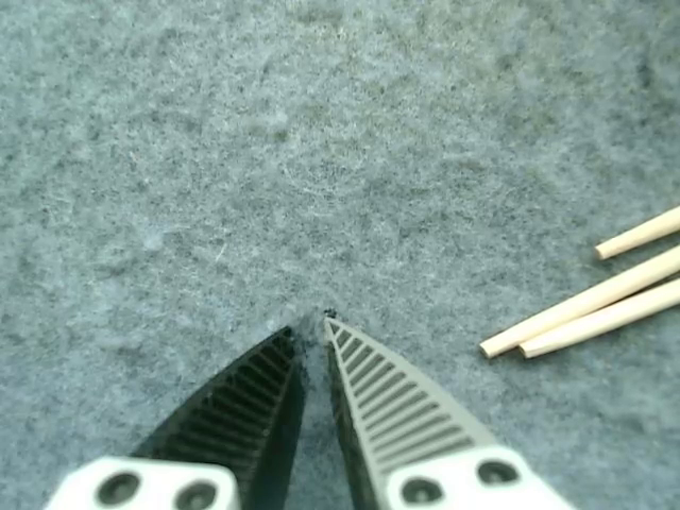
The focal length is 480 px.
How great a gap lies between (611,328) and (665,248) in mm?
27

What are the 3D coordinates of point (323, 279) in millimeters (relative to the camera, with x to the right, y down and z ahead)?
(-4, 7, 135)

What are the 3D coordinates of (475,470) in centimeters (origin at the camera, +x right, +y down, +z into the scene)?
(2.1, 3.2, 7.3)

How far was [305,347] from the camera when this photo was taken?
0.438 feet

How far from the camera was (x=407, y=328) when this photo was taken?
132 millimetres

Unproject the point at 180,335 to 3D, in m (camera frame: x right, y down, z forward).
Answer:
(-0.045, 0.023, 0.136)

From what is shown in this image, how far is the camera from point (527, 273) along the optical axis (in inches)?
5.14

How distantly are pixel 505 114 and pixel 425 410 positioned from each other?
8.6cm

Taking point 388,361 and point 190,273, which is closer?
point 388,361

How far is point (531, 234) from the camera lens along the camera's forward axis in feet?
0.430

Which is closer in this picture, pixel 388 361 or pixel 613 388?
pixel 388 361

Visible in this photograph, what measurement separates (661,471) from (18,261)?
18.7cm

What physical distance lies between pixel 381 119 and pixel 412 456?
0.091m

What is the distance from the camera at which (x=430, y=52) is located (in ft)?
0.448

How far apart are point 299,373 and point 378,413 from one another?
35 millimetres

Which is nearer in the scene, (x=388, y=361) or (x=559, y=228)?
(x=388, y=361)

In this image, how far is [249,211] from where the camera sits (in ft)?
0.451

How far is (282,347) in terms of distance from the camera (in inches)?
4.69

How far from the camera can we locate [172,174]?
0.140 metres

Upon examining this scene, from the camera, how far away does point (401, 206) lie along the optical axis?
13.4 cm

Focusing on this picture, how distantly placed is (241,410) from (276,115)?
83 millimetres
